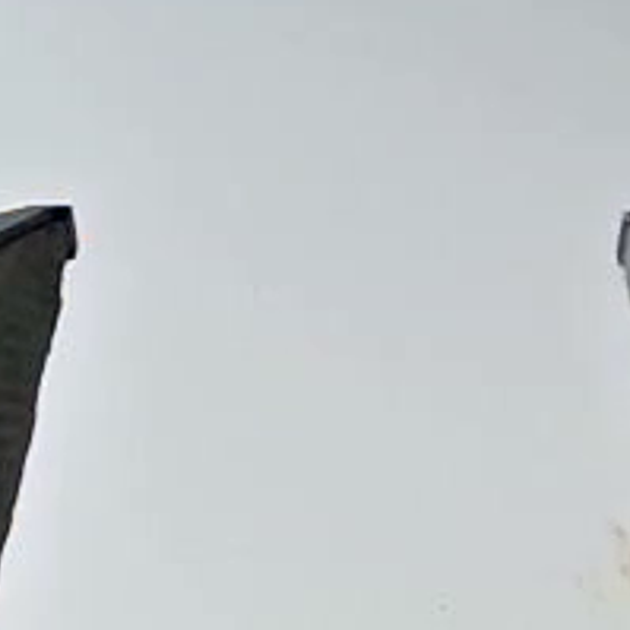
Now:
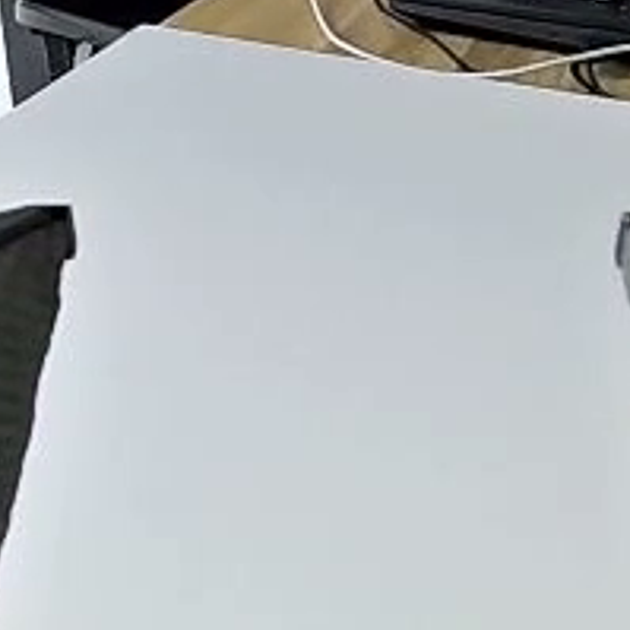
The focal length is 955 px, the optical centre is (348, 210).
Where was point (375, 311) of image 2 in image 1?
[453, 26]
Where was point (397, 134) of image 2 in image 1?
out of view
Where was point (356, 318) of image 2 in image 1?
[435, 30]
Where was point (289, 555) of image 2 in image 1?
[367, 220]
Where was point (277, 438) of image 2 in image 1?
[359, 127]
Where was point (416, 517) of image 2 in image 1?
[477, 202]
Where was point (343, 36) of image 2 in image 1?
out of view
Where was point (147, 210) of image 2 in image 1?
out of view
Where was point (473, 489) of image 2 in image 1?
[529, 185]
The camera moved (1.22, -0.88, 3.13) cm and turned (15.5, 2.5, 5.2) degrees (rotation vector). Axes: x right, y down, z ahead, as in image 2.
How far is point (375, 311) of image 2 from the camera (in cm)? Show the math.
Same point in image 1: (453, 26)
Lens distortion: small
Without the rotation = (453, 26) rotated by (-15.5, -2.5, -5.2) degrees = (404, 280)
Parallax in y = 280 − 311 = -31 px
Pixels from centre = 280 − 210 = 70 px
Depth = (focal length × move down − pixels from centre × move ahead) ÷ parallax = (955 × (-0.88) − 70 × 3.13) ÷ (-31) = (-840.4 − 219.1) ÷ (-31) = -1059.5 ÷ (-31) = 34.2 cm
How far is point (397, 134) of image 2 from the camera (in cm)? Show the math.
Same point in image 1: out of view, so can't triangulate
Estimated depth ≈ 46.1 cm
